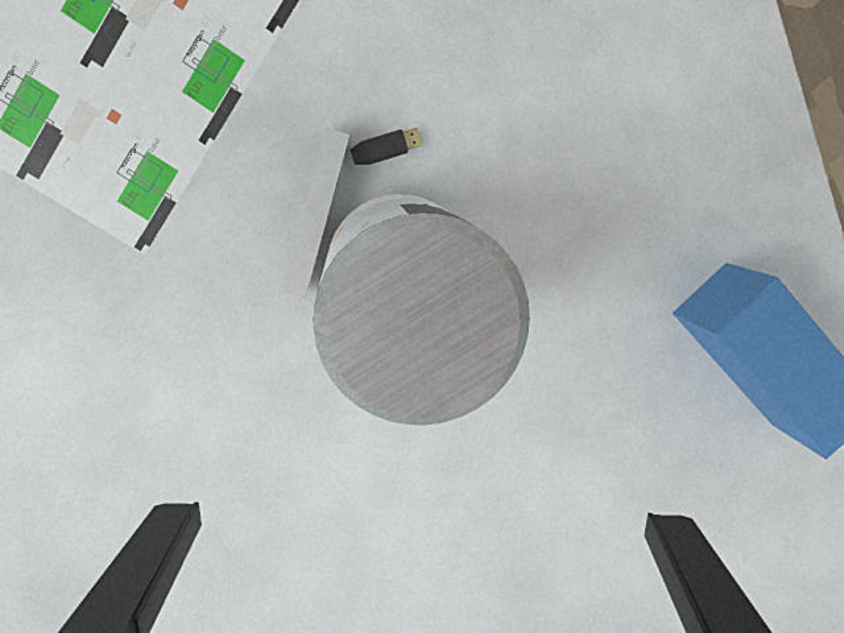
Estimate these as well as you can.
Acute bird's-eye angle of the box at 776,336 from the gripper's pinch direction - 45°
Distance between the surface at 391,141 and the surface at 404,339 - 12.9 centimetres
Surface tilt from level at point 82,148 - 0°
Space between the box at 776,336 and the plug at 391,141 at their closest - 14.9 centimetres
